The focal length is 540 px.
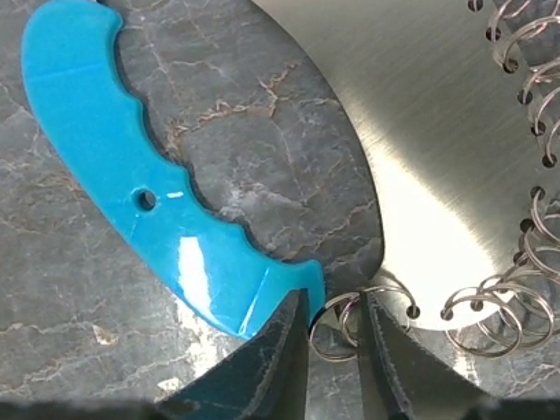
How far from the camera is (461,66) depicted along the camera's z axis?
0.486 ft

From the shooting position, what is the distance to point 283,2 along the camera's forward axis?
15.3cm

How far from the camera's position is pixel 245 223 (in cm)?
15.9

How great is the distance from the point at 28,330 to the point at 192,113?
0.270 feet

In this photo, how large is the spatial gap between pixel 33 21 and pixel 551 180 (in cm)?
15.4

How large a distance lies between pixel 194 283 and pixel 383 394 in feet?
0.291

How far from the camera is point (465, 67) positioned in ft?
0.486

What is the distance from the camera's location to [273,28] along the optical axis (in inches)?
6.06

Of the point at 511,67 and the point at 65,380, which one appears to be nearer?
the point at 511,67

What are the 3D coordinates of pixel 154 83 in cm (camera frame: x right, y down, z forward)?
(-3.5, -3.6, 15.9)

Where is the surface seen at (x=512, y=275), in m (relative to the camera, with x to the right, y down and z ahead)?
(0.068, 0.019, 0.150)

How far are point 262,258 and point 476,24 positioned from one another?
90mm

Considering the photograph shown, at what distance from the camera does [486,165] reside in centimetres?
14.9

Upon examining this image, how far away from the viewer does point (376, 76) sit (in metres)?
0.151

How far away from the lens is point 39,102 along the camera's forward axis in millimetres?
162

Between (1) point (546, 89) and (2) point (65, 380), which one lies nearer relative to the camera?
(1) point (546, 89)

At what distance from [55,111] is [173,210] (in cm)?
4.4

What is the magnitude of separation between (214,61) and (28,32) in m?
0.053

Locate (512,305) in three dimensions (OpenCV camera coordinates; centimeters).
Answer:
(6.9, 2.8, 15.1)

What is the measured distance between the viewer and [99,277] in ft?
0.541
